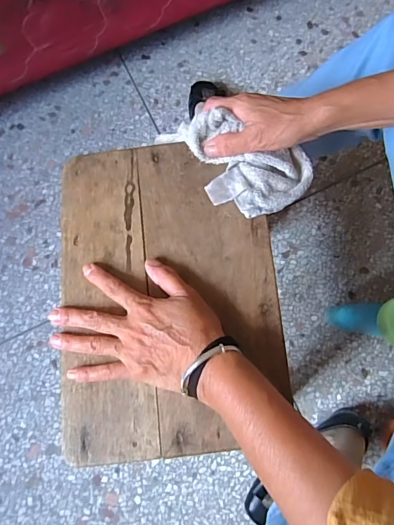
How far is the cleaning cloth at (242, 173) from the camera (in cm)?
43.2
